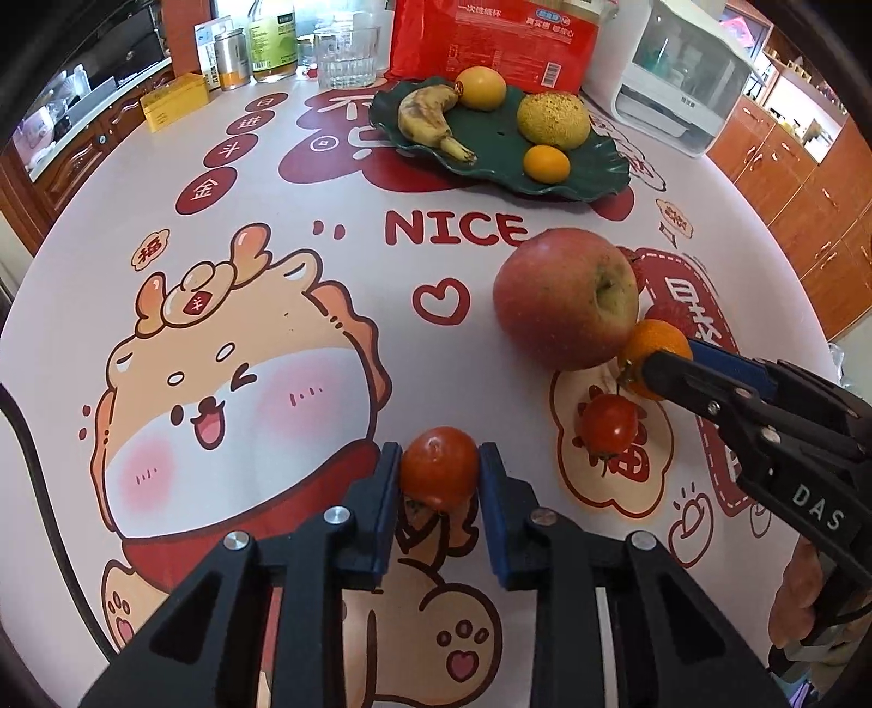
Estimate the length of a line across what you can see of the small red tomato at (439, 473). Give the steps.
Real span ≈ 3.0 cm
Endpoints: (436, 511), (443, 426)
Apparent span = √((443 − 436)² + (511 − 426)²) = 85 px
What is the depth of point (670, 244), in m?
0.221
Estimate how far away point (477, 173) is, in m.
0.178
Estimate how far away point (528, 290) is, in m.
0.117
